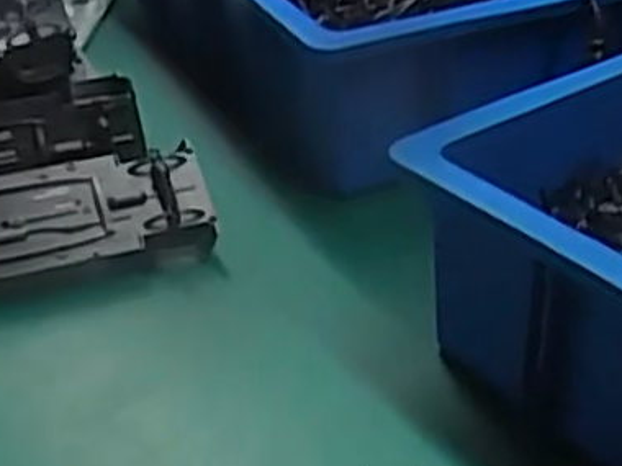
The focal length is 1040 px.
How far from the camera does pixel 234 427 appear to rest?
19.24 inches

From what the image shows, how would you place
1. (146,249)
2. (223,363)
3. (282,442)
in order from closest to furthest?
(282,442) → (223,363) → (146,249)

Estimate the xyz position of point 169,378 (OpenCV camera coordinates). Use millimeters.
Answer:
(-72, 74, 524)

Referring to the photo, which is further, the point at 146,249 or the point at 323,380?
the point at 146,249

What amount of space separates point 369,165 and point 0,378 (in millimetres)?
267

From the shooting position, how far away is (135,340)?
1.814 ft

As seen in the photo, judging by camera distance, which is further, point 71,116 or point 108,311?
point 71,116

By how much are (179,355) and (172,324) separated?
0.032 m

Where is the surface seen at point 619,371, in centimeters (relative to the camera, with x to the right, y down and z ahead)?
(11.9, 5.4, 39.7)

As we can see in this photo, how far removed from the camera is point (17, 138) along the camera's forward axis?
622mm

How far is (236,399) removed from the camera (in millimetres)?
507

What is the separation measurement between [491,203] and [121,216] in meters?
0.246

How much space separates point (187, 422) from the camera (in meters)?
0.493

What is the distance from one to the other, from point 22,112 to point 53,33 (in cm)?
5.5

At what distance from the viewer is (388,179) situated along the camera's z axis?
26.23 inches

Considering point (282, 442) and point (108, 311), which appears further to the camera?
point (108, 311)

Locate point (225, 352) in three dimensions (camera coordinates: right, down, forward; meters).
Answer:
(-0.045, 0.063, 0.541)

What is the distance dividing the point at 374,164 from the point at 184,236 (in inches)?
5.43

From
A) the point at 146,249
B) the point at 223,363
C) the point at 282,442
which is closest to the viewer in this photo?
the point at 282,442

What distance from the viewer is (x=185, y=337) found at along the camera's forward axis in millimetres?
554

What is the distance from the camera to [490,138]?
1.625 ft

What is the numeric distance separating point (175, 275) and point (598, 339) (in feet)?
0.896

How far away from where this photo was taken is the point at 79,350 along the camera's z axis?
54.3 centimetres
